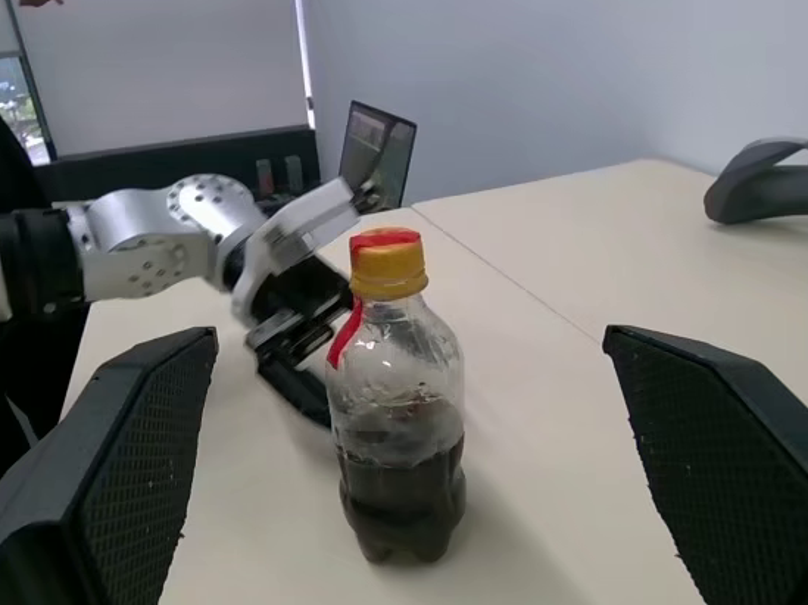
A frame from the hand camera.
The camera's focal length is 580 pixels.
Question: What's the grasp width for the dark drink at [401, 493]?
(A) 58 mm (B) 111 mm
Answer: A

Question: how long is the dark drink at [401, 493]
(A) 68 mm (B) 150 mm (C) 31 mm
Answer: B

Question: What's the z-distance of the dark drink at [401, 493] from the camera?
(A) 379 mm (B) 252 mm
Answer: B

